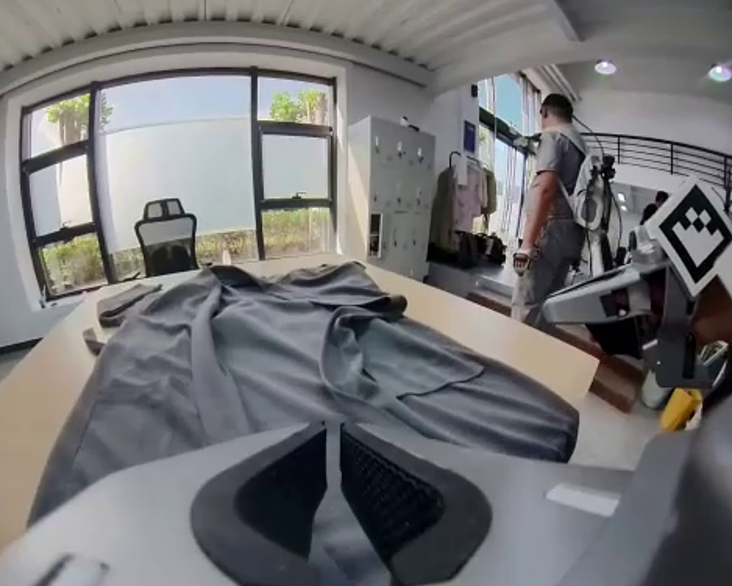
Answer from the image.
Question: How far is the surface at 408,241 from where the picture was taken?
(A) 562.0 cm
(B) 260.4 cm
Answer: B

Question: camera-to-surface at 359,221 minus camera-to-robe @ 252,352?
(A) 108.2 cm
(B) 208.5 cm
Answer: B

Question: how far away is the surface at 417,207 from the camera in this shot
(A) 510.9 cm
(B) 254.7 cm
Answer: B

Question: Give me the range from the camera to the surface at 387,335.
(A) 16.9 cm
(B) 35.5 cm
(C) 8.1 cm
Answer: B

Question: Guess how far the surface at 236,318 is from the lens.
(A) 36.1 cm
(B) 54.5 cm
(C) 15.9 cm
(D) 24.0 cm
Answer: A

